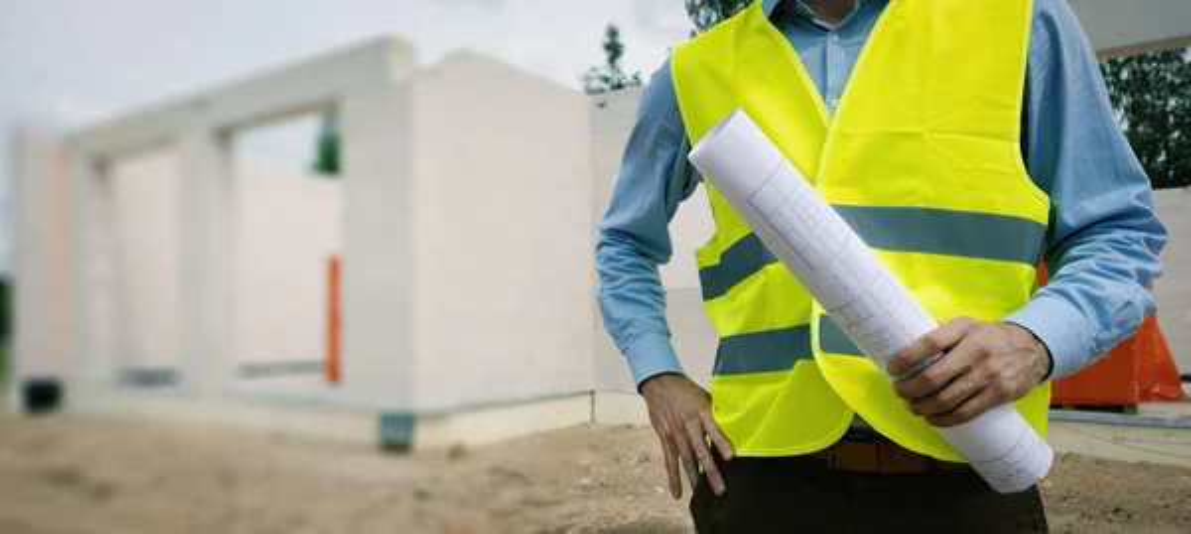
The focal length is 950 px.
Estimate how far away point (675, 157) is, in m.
1.686
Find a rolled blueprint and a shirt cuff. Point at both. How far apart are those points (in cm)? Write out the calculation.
Rolled blueprint: pixel (852, 284), depth ≈ 107.8 cm
Shirt cuff: pixel (1058, 334), depth ≈ 119.6 cm
Offset across the image ≈ 29.8 cm
Depth offset = 119.6 − 107.8 = 11.8 cm
Distance = √(offset across the image² + depth offset²) = √(29.8² + 11.8²) = 32.1 cm
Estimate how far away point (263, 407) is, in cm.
124.9
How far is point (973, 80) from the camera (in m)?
1.328
